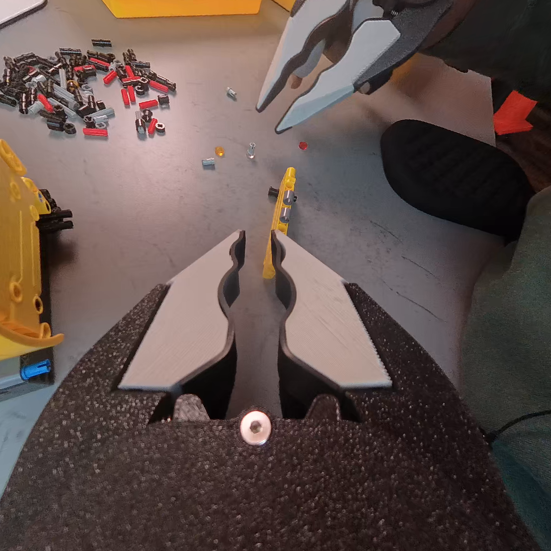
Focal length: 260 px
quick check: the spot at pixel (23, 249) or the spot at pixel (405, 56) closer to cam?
spot at pixel (23, 249)
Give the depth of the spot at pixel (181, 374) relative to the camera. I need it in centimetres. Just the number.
6.6
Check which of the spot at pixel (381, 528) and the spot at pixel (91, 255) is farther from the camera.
spot at pixel (91, 255)
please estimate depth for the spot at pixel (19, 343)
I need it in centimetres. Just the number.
7.7
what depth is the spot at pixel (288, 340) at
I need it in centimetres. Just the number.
7.7
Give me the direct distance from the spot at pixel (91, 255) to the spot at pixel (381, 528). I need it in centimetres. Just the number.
18.0
